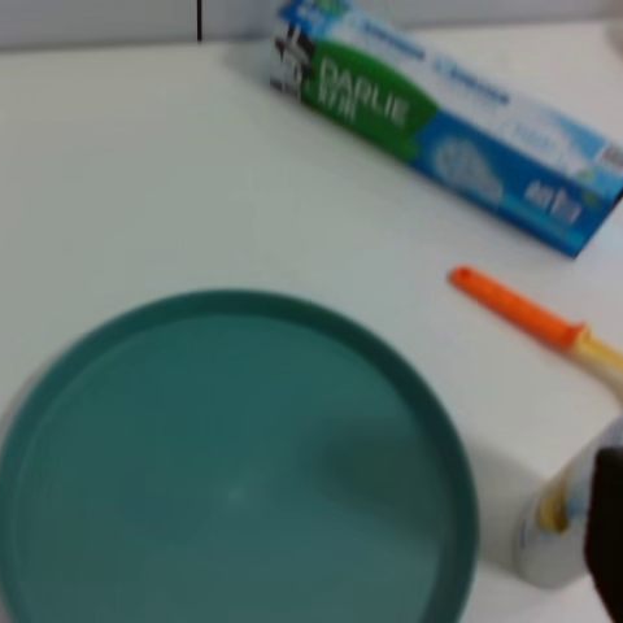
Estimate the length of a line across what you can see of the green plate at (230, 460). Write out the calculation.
Actual size ≈ 22.4 cm
Edges: (0, 456), (465, 456)
Apparent size = 465 − 0 = 465 px
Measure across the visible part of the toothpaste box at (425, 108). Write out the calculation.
Actual size ≈ 24.0 cm
Edges: (276, 28), (612, 209)
Apparent size = √((612 − 276)² + (209 − 28)²) = 382 px
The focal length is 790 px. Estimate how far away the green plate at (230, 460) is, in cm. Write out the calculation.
Distance = focal length × actual size / apparent size = 790 × 22.4 / 465 = 38.1 cm
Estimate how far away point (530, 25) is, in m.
0.62
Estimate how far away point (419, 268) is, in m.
0.47
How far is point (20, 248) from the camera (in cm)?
47.0
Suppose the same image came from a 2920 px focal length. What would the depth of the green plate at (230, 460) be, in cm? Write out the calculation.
Distance = focal length × actual size / apparent size = 2920 × 22.4 / 465 = 140.7 cm
